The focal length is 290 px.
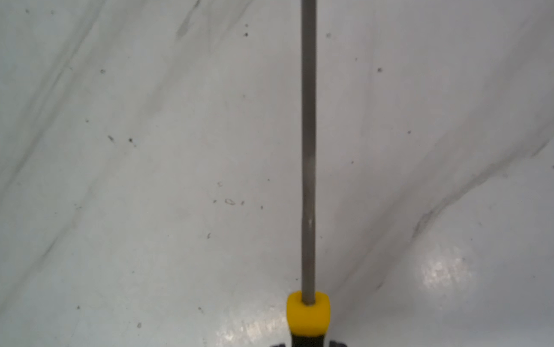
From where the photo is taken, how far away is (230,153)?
0.113 meters

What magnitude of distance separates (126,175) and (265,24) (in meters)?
0.079

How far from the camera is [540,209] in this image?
8.5 centimetres

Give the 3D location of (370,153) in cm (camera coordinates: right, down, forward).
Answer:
(3.3, -0.6, 9.9)

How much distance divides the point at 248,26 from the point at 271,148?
4.0cm

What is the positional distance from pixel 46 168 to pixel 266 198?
9.9 centimetres

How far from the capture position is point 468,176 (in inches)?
3.57

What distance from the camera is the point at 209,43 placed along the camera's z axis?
111mm

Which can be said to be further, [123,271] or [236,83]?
[123,271]

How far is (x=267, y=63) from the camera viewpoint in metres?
0.106

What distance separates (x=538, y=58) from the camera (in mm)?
83

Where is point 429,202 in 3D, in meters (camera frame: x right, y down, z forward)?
(0.053, 0.009, 0.095)

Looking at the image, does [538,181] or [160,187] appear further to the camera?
[160,187]

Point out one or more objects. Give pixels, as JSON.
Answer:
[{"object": "gripped file", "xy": [307, 117]}]

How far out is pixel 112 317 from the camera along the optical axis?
13.6cm

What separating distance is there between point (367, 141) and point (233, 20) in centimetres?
6.2

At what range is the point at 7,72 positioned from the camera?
13.6 cm

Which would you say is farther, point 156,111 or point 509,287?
point 156,111
